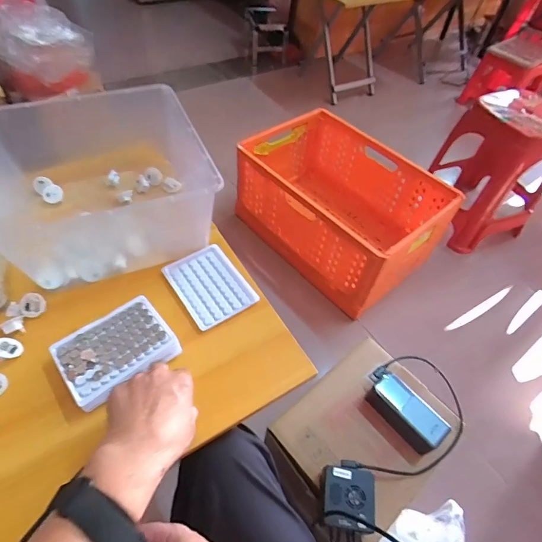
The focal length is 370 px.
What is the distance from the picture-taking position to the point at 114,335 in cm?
47.6

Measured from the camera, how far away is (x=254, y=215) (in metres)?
1.20

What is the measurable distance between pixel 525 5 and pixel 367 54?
755mm

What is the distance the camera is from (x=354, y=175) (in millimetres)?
1233

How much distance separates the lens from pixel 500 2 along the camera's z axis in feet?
5.58

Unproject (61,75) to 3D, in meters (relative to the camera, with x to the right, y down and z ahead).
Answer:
(-0.639, -0.598, 1.131)

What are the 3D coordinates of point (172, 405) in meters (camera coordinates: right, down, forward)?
(-0.096, 0.130, 0.358)

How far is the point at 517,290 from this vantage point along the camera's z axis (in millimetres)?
1106

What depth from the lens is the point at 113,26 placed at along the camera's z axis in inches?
86.06

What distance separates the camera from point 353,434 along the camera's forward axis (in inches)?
24.48

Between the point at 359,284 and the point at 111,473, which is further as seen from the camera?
the point at 359,284

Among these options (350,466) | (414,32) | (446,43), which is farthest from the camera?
(446,43)

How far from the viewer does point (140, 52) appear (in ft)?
7.47

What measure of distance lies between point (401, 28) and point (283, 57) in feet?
1.88

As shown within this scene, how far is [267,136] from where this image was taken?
3.728 ft

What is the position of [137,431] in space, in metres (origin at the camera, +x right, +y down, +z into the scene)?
(-0.118, 0.142, 0.325)

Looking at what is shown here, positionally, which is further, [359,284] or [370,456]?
[359,284]

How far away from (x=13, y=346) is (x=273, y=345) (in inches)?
13.36

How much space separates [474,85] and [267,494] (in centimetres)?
192.6

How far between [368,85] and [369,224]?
2.632ft

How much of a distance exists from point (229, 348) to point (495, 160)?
99.2cm

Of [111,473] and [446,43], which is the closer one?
[111,473]

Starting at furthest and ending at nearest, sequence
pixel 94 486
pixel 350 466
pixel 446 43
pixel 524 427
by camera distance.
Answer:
pixel 446 43 → pixel 524 427 → pixel 350 466 → pixel 94 486
